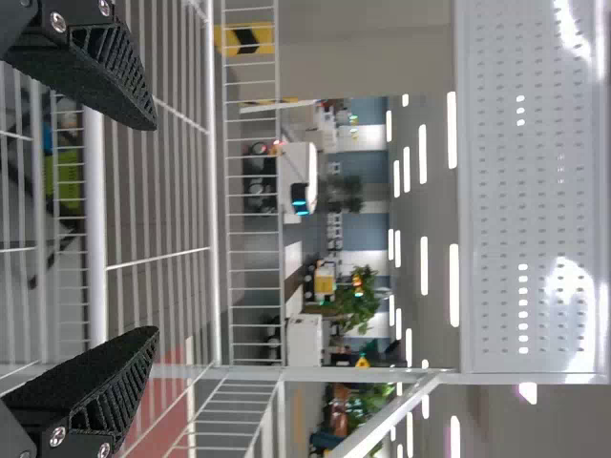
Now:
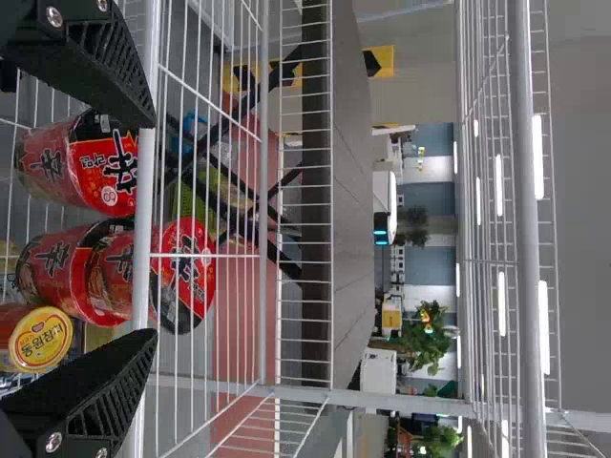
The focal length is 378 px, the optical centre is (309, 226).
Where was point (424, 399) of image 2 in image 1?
[352, 369]
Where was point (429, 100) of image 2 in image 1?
[360, 74]
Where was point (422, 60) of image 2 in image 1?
[352, 34]
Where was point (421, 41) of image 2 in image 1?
[351, 15]
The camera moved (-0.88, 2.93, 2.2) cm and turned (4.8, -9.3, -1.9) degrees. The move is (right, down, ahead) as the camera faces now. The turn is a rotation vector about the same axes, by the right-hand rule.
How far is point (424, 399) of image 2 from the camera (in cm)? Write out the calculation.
Same point in image 1: (352, 369)
Lens distortion: small
Without the rotation = (352, 369) rotated by (-4.8, 9.3, 1.9) degrees = (413, 414)
Shift in y = 414 - 399 = 15 px
Pixels from centre = 414 - 226 = 188 px
Depth = (focal length * move down - pixels from centre * move ahead) / shift = (378 * 2.93 - 188 * 2.2) / 15 = (1107.54 - 413.6) / 15 = 693.94 / 15 = 46.3 cm
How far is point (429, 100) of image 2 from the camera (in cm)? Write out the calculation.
Same point in image 1: (360, 74)
Lens distortion: small
Without the rotation = (360, 74) rotated by (-4.8, 9.3, 1.9) degrees = (427, 108)
Shift in y = 108 - 100 = 8 px, too small to triangulate
Estimated depth ~ 188.1 cm
